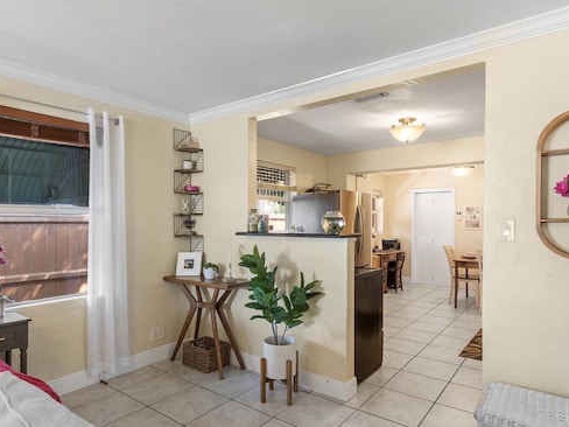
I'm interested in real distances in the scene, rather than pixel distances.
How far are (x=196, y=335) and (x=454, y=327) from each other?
316cm

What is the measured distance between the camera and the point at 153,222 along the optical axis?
12.2 ft

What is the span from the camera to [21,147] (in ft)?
9.95

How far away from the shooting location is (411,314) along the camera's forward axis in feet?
16.8

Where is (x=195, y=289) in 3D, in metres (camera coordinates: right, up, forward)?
(-0.90, -0.78, 3.78)

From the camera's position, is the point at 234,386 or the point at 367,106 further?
the point at 367,106

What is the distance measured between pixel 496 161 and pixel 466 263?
387cm

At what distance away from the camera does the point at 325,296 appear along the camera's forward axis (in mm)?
2886

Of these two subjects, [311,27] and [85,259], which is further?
[85,259]

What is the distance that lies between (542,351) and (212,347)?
2789mm

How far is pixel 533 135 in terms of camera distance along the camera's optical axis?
6.46ft

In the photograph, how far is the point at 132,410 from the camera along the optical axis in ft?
8.99

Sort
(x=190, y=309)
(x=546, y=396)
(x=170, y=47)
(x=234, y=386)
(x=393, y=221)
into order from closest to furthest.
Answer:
(x=546, y=396)
(x=170, y=47)
(x=234, y=386)
(x=190, y=309)
(x=393, y=221)

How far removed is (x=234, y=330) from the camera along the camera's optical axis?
354 cm

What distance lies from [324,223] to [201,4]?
5.90 feet

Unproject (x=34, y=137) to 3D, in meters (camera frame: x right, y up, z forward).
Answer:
(-1.95, 0.60, 3.01)

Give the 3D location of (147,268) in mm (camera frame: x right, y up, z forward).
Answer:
(-1331, -543, 3663)

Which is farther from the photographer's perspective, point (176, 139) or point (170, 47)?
point (176, 139)

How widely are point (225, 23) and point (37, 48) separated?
1359 millimetres

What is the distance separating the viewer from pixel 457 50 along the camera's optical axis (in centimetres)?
223

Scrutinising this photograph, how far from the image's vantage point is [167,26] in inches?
85.6

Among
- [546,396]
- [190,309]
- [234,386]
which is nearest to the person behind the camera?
[546,396]

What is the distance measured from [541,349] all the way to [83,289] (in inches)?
139
